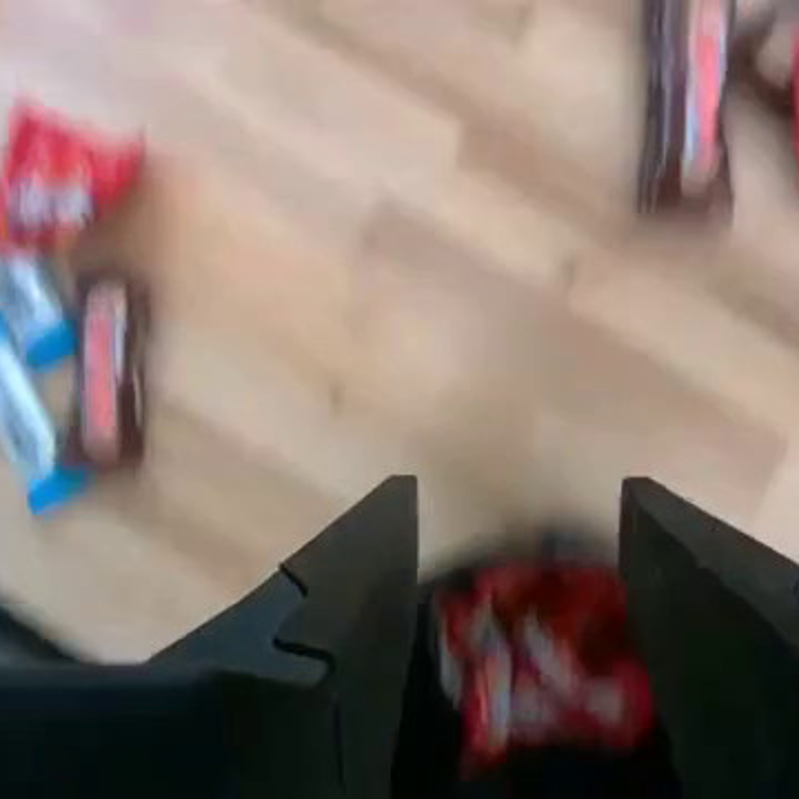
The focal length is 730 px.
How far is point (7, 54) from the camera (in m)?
0.346
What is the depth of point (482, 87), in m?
0.323
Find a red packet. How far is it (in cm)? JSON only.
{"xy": [67, 174], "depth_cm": 32.8}
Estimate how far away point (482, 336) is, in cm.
33.1
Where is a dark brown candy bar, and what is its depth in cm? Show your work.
Location: (684, 169)
Opposite edges: (647, 106), (723, 106)
Span in pixels = 723 - 647 = 76 px
Physical span ≈ 3.0 cm
Depth = focal length · physical span / span in pixels = 730 · 3.0 / 76 = 28.8 cm
